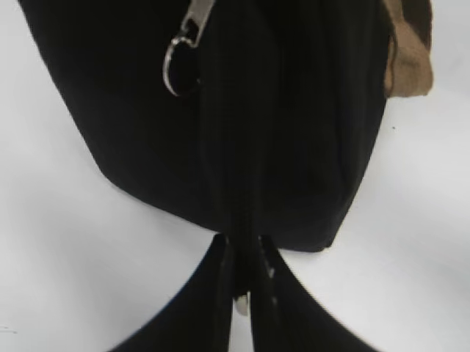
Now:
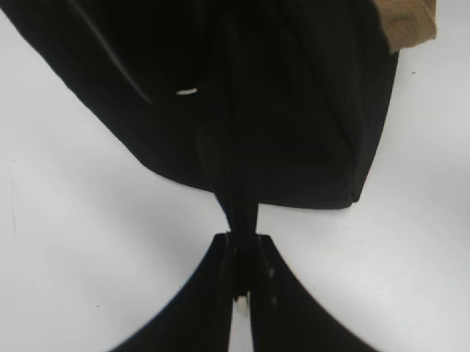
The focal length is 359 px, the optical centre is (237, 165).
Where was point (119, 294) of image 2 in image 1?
[26, 316]
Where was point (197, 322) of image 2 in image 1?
on the gripper
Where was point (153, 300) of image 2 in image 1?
[67, 328]
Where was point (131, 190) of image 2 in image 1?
[67, 195]
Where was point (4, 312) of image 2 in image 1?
out of view
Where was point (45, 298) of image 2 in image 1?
out of view
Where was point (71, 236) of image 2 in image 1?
out of view
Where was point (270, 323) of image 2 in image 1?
on the gripper
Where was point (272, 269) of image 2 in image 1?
on the gripper
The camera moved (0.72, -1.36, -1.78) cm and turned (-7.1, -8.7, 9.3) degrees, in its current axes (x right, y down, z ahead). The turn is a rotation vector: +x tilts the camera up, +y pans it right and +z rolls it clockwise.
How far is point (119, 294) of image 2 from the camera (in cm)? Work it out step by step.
In image 1: (26, 316)
Lens distortion: small
With the camera's turn undone = (26, 316) rotated by (7.1, 8.7, -9.3) degrees = (121, 282)
Shift in y = 282 - 294 = -12 px
Pixels from centre = 282 - 165 = 117 px
Depth = (focal length * move down - pixels from centre * move ahead) / shift = (359 * (-1.36) - 117 * (-1.78)) / (-12) = (-488.24 - (-208.26)) / (-12) = -279.98 / (-12) = 23.3 cm
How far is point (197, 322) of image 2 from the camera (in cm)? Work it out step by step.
In image 1: it moves with the camera, so can't triangulate
Depth ≈ 7.0 cm
